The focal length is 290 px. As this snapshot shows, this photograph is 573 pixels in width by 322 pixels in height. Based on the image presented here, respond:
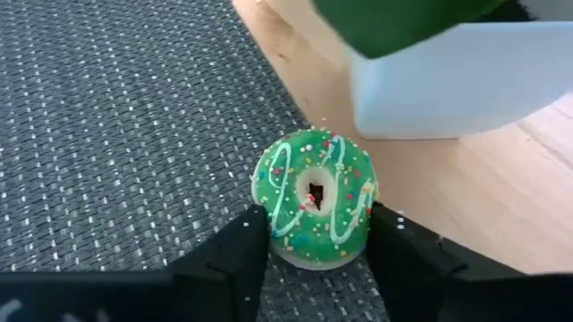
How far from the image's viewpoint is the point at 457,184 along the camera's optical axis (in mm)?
120

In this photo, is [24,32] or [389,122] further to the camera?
[24,32]

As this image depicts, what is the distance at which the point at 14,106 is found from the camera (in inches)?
5.30

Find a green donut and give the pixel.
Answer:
(313, 199)

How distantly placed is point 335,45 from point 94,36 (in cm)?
12.8

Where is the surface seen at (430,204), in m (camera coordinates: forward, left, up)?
(0.117, -0.057, -0.017)

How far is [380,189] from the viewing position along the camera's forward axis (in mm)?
120

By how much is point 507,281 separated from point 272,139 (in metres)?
0.10

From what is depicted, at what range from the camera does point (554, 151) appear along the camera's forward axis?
0.13 metres

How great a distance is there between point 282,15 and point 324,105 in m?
0.06

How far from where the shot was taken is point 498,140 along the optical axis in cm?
12.9

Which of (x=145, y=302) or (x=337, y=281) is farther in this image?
(x=337, y=281)

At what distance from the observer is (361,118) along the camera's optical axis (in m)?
0.11

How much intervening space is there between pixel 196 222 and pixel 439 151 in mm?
106

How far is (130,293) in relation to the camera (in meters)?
0.04

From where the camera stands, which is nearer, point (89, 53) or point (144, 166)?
point (144, 166)

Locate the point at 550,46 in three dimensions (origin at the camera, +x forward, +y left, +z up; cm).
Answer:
(6.6, -6.0, 2.7)

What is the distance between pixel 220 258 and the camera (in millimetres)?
63
